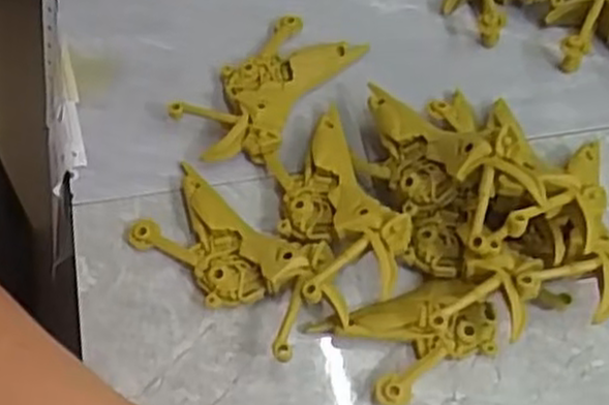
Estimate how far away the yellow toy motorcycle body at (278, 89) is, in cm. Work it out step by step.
Endpoints: (200, 161), (351, 44)
True size: about 9.4 cm
Size in pixels = sqrt((351 - 200)^2 + (161 - 44)^2) = 191 px
Focal length: about 800 px
Distance from the camera = focal length * true size / size in pixels = 800 * 9.4 / 191 = 39.4 cm
